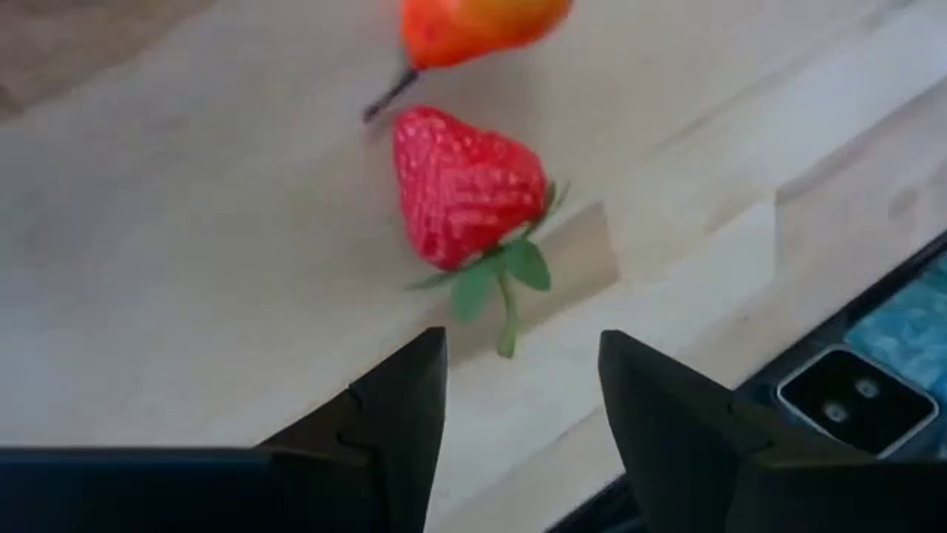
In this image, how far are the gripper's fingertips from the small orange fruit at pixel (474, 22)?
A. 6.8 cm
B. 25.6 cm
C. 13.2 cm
A. 6.8 cm
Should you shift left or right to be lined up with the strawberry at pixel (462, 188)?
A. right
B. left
B. left
